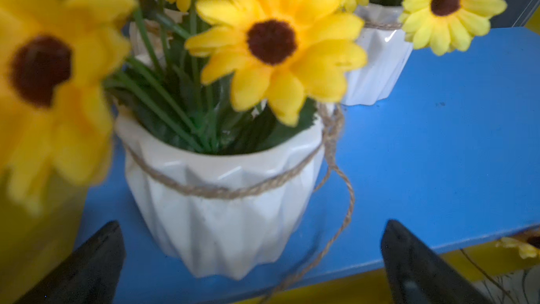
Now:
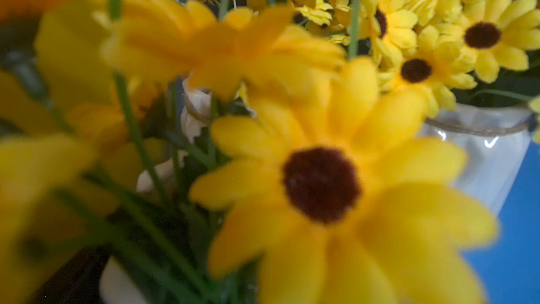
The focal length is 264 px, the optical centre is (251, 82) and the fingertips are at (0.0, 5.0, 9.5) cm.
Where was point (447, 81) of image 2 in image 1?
out of view
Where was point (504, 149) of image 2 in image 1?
[398, 40]
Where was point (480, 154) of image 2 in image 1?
[380, 44]
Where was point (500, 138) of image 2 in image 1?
[396, 31]
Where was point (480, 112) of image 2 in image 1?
[384, 10]
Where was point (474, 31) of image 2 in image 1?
out of view
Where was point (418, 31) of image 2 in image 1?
out of view
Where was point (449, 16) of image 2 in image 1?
out of view
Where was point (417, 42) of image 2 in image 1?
out of view
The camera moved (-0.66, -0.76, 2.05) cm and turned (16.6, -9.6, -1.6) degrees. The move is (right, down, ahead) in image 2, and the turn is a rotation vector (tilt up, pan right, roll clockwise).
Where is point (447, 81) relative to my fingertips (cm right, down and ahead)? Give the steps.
Match in image 1: out of view, so can't triangulate
Depth ≈ 11.7 cm
Right of the camera = (x - centre x) * depth / focal length = (447 - 251) * 11.7 / 264 = 8.7 cm
Down from the camera = (y - centre y) * depth / focal length = (81 - 82) * 11.7 / 264 = 0.0 cm
Offset = (right, down, depth) - fingertips = (8.7, 0.0, 11.7) - (0.0, 5.0, 9.5) = (8.7, -5.0, 2.2) cm
Between the fingers? no
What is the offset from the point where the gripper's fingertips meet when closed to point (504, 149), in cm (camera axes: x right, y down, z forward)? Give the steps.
Match in image 1: (398, 40)
Lens distortion: small
With the camera's turn undone = (398, 40) rotated by (-16.6, 9.6, 1.6) degrees = (462, 122)
Shift in x = 462 - 504 = -42 px
Pixels from centre = 462 - 251 = 211 px
Depth = (focal length * move right - pixels from centre * move ahead) / shift = (264 * (-0.66) - 211 * 2.05) / (-42) = (-174.24 - 432.55) / (-42) = -606.79 / (-42) = 14.4 cm
Right of the camera ≈ 13.9 cm
Down from the camera ≈ 3.4 cm
Offset = (right, down, depth) - fingertips = (13.9, 3.4, 14.4) - (0.0, 5.0, 9.5) = (13.9, -1.6, 4.9) cm
Between the fingers? no
